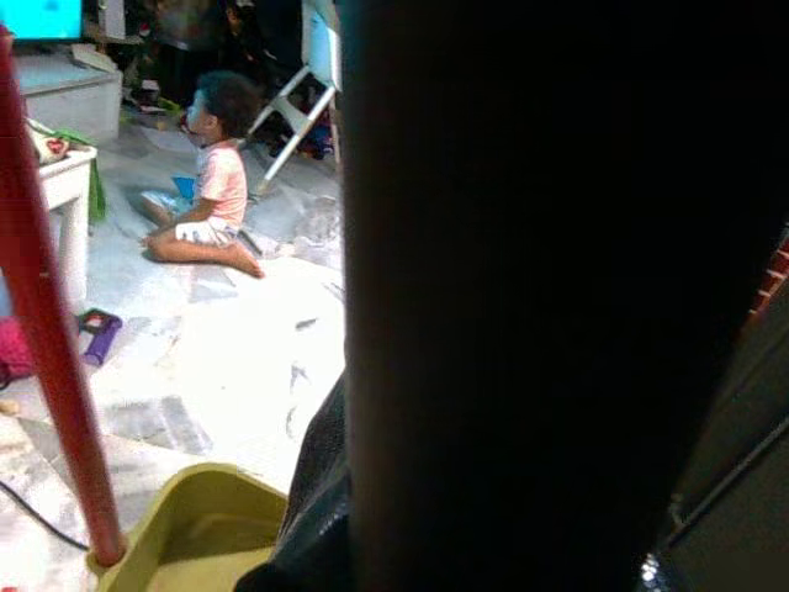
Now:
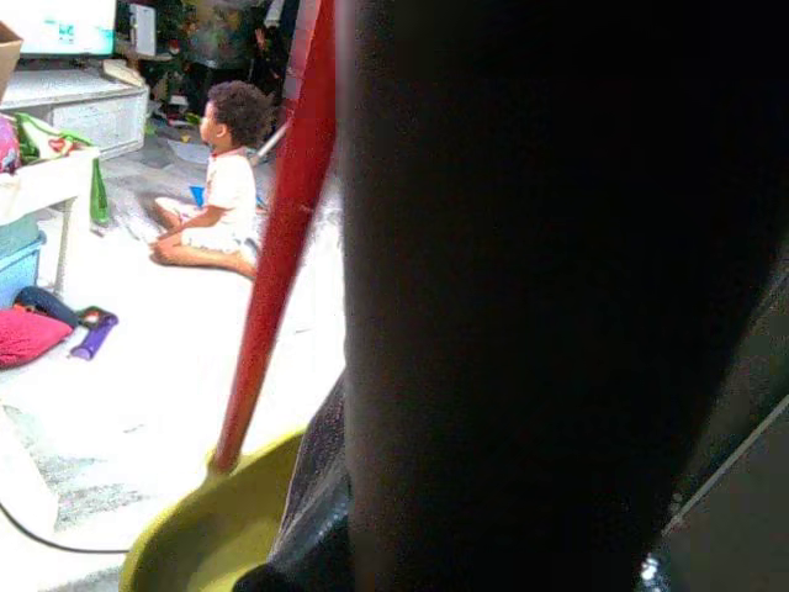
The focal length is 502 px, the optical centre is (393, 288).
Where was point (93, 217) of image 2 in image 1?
[90, 218]
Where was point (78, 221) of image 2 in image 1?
[77, 222]
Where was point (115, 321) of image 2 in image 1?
[118, 324]
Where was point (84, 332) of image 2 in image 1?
[89, 337]
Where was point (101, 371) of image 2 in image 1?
[112, 377]
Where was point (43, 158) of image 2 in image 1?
[43, 160]
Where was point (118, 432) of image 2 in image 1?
[140, 438]
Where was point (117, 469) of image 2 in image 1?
[145, 476]
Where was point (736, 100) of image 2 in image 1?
out of view
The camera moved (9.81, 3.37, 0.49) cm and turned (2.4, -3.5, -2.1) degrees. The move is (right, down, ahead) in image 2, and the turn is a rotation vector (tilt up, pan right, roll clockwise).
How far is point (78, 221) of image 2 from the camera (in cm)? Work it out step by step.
Match in image 1: (77, 222)
Lens distortion: small
Without the rotation = (77, 222) rotated by (-2.4, 3.5, 2.1) degrees = (122, 235)
Parallax in x = 122 − 78 = 44 px
Pixels from centre = 122 − 393 = -271 px
Depth = (focal length × move right − pixels from centre × move ahead) ÷ parallax = (502 × 9.81 − (-271) × 0.49) ÷ 44 = (4924.62 − (-132.79)) ÷ 44 = 5057.41 ÷ 44 = 114.9 cm
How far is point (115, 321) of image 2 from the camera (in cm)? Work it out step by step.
Match in image 1: (118, 324)
Lens distortion: small
Without the rotation = (118, 324) rotated by (-2.4, 3.5, 2.1) degrees = (154, 334)
Parallax in x = 154 − 115 = 39 px
Pixels from centre = 154 − 393 = -239 px
Depth = (focal length × move right − pixels from centre × move ahead) ÷ parallax = (502 × 9.81 − (-239) × 0.49) ÷ 39 = (4924.62 − (-117.11)) ÷ 39 = 5041.73 ÷ 39 = 129.3 cm
